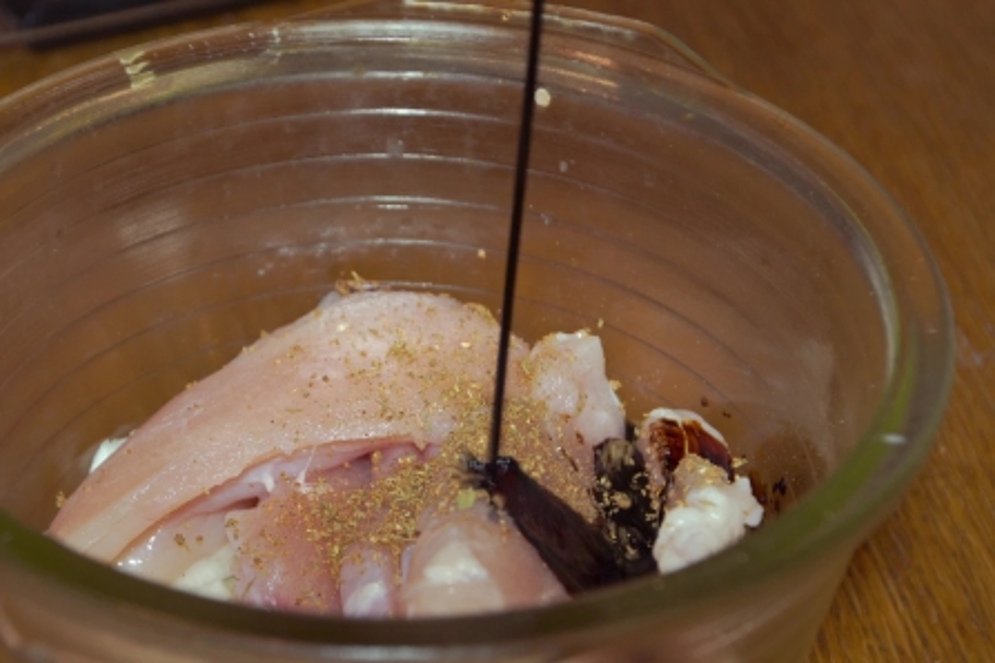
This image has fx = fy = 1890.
Using depth, how far is pixel (50, 132) from the raw chicken meat seen at (352, 463)?
(A) 41 millimeters (B) 89 millimeters
Answer: B
distance from camera to the raw chicken meat seen at (352, 463)?
(A) 802 millimeters (B) 86 millimeters (C) 381 millimeters (D) 181 millimeters
Answer: C
Need depth of pixel (50, 132) from the camera.
(A) 372 millimeters (B) 202 millimeters (C) 110 millimeters (D) 59 millimeters
Answer: A
Is distance camera to pixel (67, 181) smaller than 200 millimeters?
(A) Yes (B) No
Answer: B
